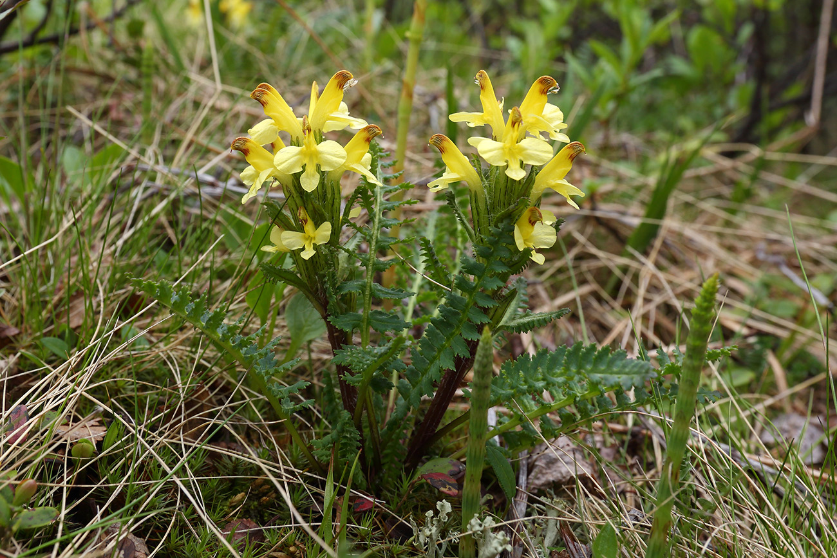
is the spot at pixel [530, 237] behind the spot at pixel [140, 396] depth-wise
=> No
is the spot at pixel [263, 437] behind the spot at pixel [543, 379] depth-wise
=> Yes
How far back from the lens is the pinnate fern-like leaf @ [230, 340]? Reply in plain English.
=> Roughly 0.240 m.
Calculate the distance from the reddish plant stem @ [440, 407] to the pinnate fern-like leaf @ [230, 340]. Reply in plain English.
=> My estimate is 0.073 m.
